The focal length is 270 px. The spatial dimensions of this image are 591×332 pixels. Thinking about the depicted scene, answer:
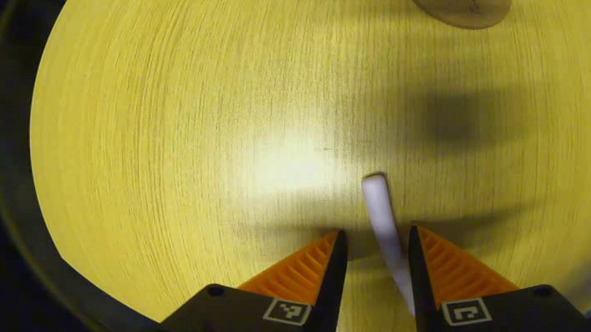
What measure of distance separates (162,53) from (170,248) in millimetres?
152

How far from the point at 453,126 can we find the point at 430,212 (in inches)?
2.30

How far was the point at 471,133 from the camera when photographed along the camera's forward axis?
127 millimetres

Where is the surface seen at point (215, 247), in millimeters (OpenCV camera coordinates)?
(-56, 61, 167)

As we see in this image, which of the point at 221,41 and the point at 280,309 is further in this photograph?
the point at 221,41

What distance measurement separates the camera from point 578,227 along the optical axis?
116 mm

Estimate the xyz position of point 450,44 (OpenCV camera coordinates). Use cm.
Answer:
(8.8, -8.2, 12.4)

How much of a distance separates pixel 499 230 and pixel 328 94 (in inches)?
5.66

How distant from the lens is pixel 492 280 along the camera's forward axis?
7.6 cm

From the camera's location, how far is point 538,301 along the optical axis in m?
0.05

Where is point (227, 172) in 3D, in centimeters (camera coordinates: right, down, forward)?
(-4.1, 0.5, 15.7)

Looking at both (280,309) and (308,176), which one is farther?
(308,176)

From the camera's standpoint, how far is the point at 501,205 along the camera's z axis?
128 millimetres

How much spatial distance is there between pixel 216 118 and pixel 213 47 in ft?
0.17

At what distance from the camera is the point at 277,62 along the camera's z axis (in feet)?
0.47

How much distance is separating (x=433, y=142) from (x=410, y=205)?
0.04 meters

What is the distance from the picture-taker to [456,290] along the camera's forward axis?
78 millimetres

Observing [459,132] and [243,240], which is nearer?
[459,132]

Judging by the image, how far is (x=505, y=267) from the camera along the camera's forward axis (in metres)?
0.13

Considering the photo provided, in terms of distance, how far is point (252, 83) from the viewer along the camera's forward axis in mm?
148

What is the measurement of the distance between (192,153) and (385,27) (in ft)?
0.48
